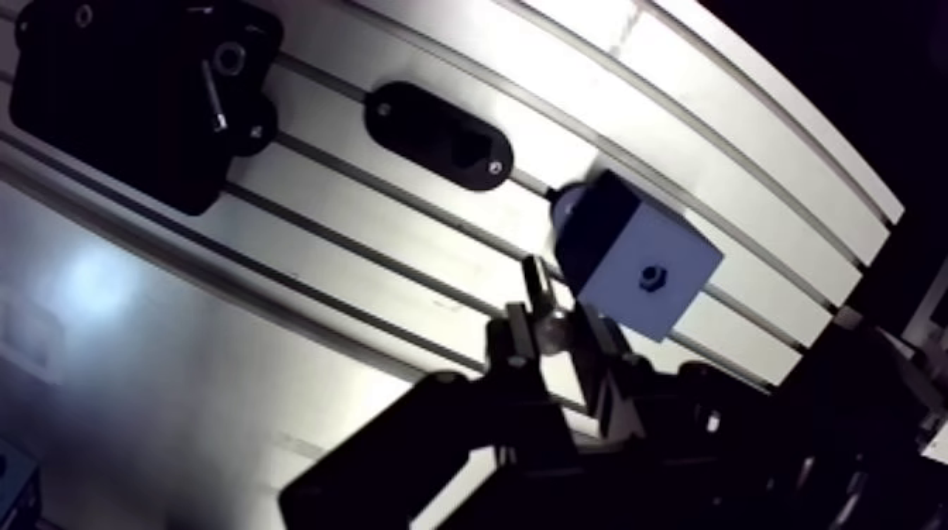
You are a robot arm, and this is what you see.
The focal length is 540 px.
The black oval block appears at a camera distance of 33.7 centimeters.
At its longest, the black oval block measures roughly 10.5 centimeters.
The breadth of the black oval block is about 4.5 centimeters.
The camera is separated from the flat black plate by 31.6 centimeters.
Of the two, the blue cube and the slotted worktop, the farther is the slotted worktop.
